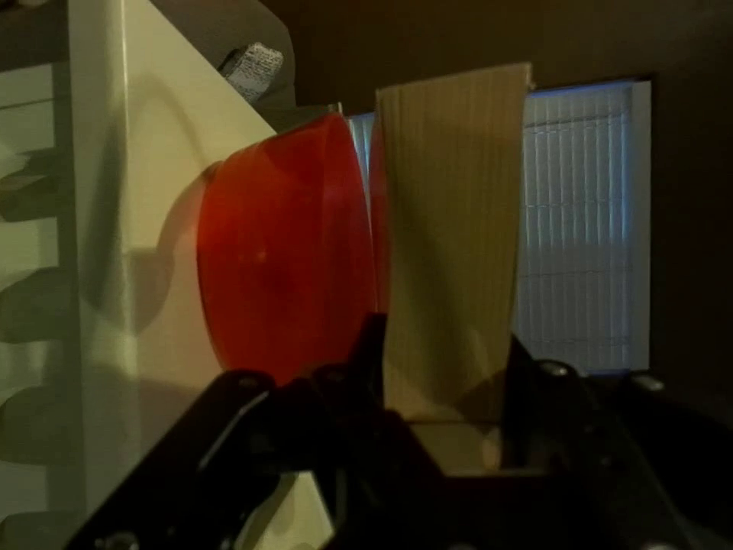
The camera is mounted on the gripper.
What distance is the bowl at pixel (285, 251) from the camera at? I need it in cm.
About 17.9 cm.

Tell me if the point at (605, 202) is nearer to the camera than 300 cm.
Yes.

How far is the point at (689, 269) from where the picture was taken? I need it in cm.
About 216.3 cm.

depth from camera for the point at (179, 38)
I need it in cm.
About 18.8 cm.

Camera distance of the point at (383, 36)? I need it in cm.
About 213.6 cm.

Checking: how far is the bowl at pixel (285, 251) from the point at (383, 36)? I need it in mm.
About 2155 mm.

